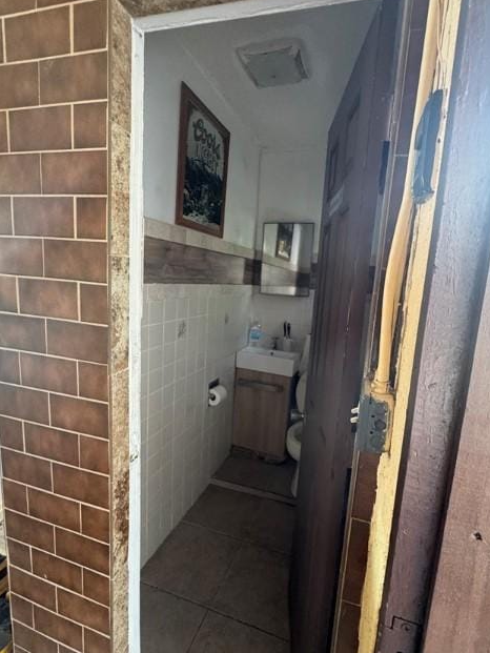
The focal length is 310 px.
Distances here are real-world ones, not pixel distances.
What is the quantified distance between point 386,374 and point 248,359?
1.94 metres

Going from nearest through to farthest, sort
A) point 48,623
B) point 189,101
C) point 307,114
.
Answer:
point 48,623, point 189,101, point 307,114

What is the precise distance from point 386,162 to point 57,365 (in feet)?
3.02

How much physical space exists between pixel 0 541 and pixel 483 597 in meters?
2.28

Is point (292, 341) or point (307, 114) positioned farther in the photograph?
point (292, 341)

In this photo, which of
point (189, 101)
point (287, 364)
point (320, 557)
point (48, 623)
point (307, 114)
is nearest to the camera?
point (320, 557)

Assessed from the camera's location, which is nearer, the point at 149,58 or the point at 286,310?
the point at 149,58

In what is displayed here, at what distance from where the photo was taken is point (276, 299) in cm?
263

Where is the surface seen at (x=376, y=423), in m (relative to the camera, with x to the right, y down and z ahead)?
(0.19, 0.14, 0.44)

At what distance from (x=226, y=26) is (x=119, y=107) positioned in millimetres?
862

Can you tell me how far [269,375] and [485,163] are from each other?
2141 mm

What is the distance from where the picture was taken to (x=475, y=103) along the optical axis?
0.81 feet

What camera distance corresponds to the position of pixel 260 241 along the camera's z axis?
2542mm

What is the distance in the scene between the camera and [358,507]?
0.63 m

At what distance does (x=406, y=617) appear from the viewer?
0.32 metres

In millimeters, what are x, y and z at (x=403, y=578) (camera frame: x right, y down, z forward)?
(168, 265, 319)

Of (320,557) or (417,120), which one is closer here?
(417,120)

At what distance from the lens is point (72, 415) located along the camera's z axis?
2.85 feet

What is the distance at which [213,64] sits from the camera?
1480 millimetres

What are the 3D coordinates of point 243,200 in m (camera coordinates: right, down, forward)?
(0.00, -0.91, 2.25)

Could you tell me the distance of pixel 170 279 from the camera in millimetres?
1475

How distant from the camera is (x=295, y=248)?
2536mm

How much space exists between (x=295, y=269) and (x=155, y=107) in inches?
62.0
